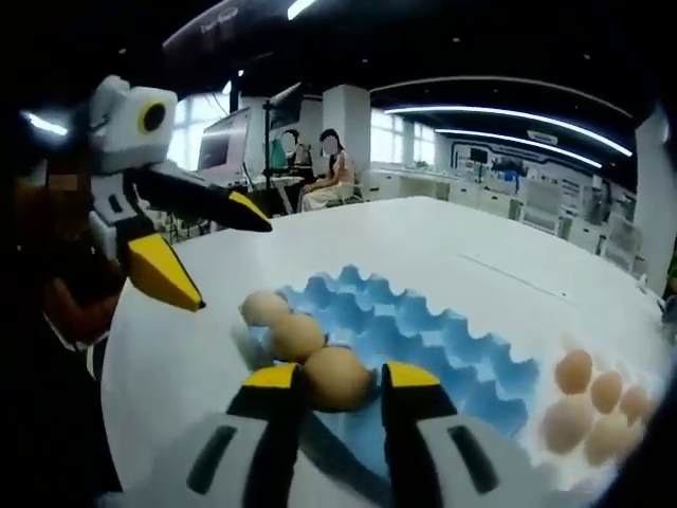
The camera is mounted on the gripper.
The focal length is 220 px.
(1) Checking: how far is point [349, 158] from my camera right now?
Solution: 208.9 centimetres.
(2) Give me the depth of point [410, 374].
Solution: 9.2 centimetres.
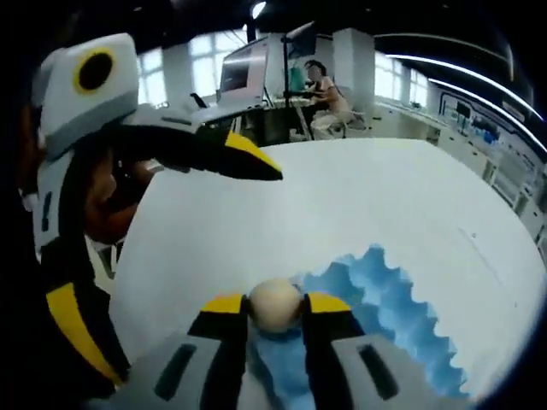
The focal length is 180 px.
(3) Checking: how far is point [393, 177] from my camera right now?
Solution: 35.7 centimetres.
(4) Give me the depth of point [379, 211].
Solution: 28.8 centimetres.
